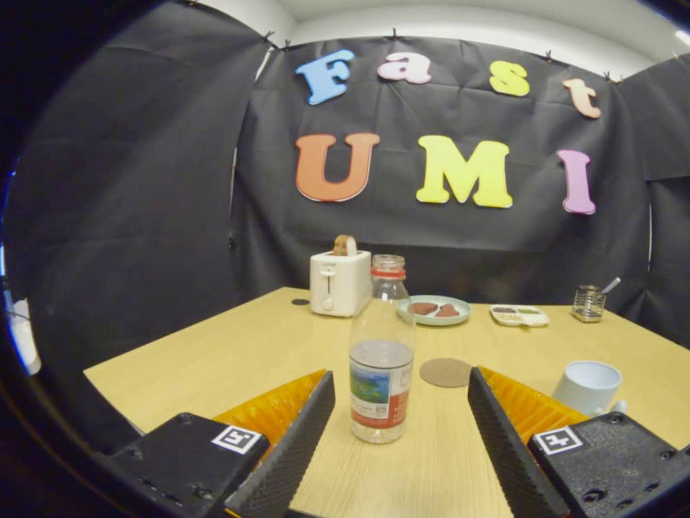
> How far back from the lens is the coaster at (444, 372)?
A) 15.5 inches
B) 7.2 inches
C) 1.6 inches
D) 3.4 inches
A
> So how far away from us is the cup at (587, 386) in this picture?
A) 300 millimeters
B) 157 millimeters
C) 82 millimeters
B
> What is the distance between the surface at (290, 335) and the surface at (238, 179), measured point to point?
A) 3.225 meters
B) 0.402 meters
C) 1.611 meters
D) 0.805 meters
D
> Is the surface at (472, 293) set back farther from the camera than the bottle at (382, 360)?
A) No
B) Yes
B
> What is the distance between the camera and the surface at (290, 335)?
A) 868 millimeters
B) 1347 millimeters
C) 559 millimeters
C
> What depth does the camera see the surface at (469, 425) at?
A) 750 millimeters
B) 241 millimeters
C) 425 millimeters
B
